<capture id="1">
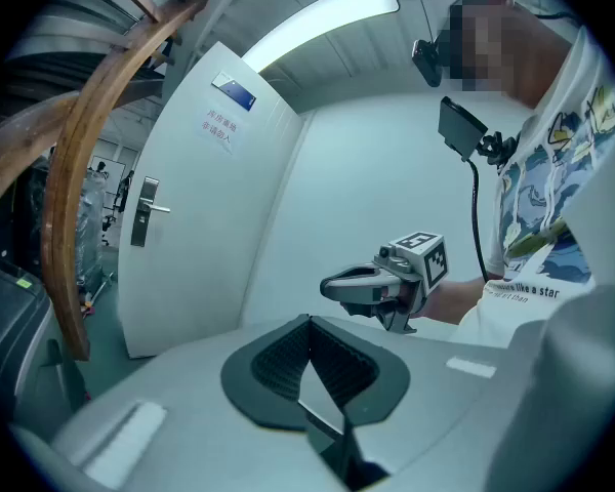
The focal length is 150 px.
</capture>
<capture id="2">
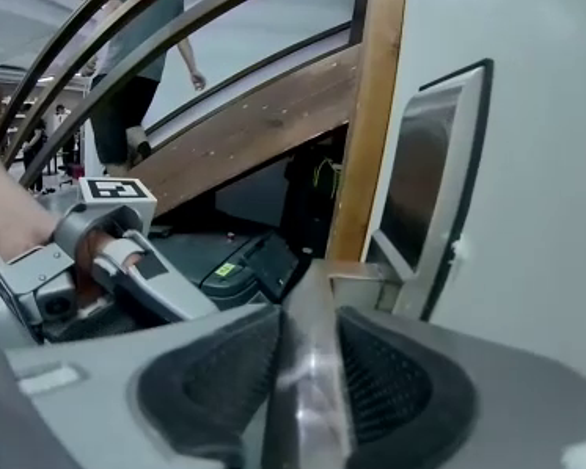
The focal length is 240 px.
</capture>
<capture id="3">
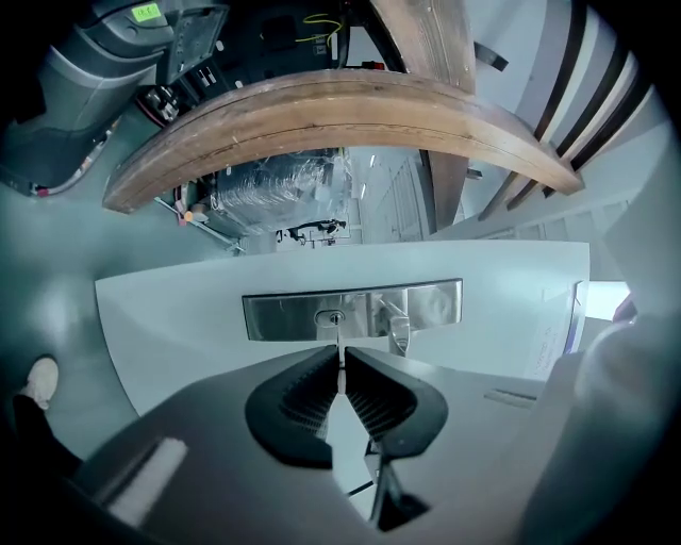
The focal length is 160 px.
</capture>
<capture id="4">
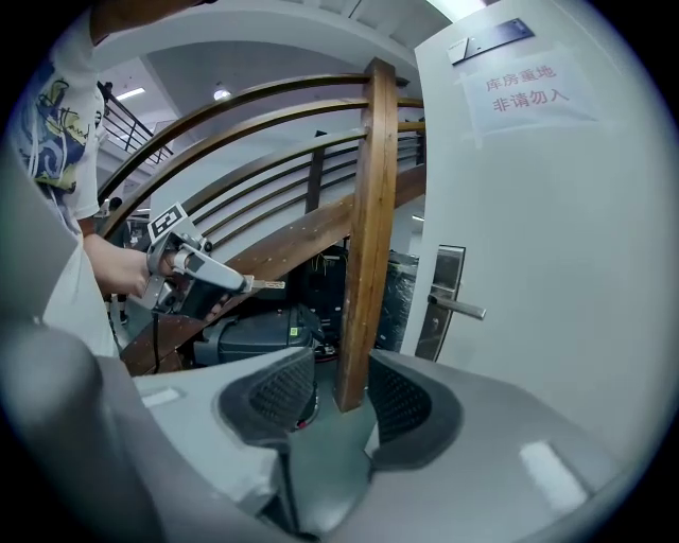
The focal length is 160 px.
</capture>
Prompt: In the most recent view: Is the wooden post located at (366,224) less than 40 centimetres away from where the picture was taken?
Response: nope

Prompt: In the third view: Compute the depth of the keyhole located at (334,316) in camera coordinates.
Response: roughly 20.7 centimetres

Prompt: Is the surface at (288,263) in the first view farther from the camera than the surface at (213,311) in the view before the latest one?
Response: yep

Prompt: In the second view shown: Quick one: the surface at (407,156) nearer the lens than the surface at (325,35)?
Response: yep

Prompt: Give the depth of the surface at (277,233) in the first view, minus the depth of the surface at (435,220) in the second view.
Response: 99.5 centimetres

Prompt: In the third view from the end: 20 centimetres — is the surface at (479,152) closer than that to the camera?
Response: yep

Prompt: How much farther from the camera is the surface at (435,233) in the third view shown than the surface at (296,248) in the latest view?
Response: 136.6 centimetres

